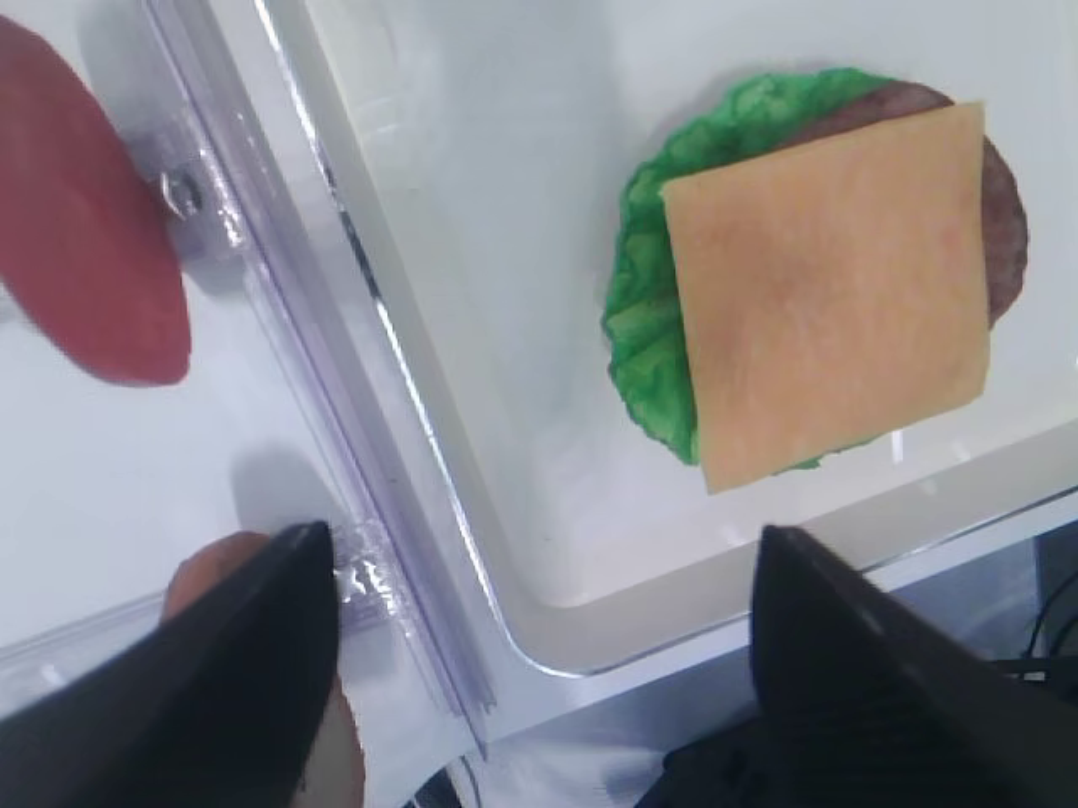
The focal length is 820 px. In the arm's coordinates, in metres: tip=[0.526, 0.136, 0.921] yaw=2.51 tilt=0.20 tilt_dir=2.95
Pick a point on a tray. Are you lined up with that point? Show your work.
Tray: at (506, 438)
Going straight down, the gripper lands at: (459, 330)
Gap right in the image: about 0.015 m
Gap up in the image: about -0.037 m
Image right, in the arm's axes = (cos(yaw), sin(yaw)) = (cos(2.51), sin(2.51)) = (-0.807, 0.590)
Image up, in the arm's axes = (-sin(yaw), cos(yaw)) = (-0.590, -0.807)
Move = gap right * image right + gap up * image up = 0.015 * (-0.807, 0.590) + (-0.037) * (-0.590, -0.807) = (0.010, 0.039) m
Goal = tip + move = (0.526, 0.136) + (0.010, 0.039) = (0.536, 0.175) m
Distance to move = sqrt(0.010^2 + 0.039^2) = 0.040 m
Lined up (within 0.02 m)? 0.040 >= 0.02, so no
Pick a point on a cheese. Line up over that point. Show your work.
Cheese: at (829, 290)
Going straight down, the gripper lands at: (459, 330)
Gap right in the image: about 0.090 m
Gap up in the image: about 0.020 m
Image right, in the arm's axes = (cos(yaw), sin(yaw)) = (cos(2.51), sin(2.51)) = (-0.807, 0.590)
Image up, in the arm's axes = (-sin(yaw), cos(yaw)) = (-0.590, -0.807)
Move = gap right * image right + gap up * image up = 0.090 * (-0.807, 0.590) + 0.020 * (-0.590, -0.807) = (-0.084, 0.037) m
Goal = tip + move = (0.526, 0.136) + (-0.084, 0.037) = (0.442, 0.173) m
Distance to move = sqrt((-0.084)^2 + 0.037^2) = 0.092 m
Lined up to begin with (within 0.02 m)? 0.092 >= 0.02, so no
